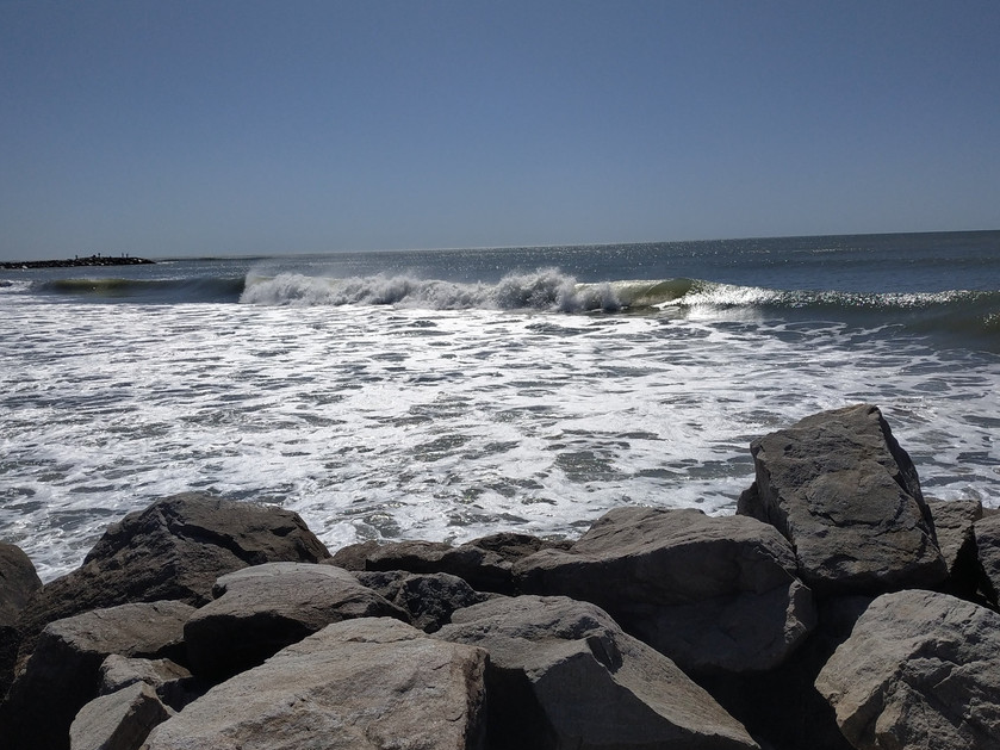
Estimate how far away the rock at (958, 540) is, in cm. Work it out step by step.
Opposite edges: (929, 497), (949, 575)
Physical size ≈ 33.4 cm
Apparent size = √((949 − 929)² + (575 − 497)²) = 81 px
Focal length ≈ 820 px
Distance from the camera = focal length × physical size ÷ apparent size = 820 × 33.4 ÷ 81 = 338.1 cm
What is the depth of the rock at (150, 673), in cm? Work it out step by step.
Opposite edges: (99, 669), (206, 690)
Physical size ≈ 34.7 cm
Apparent size = √((206 − 99)² + (690 − 669)²) = 109 px
Distance from the camera = focal length × physical size ÷ apparent size = 820 × 34.7 ÷ 109 = 261.0 cm
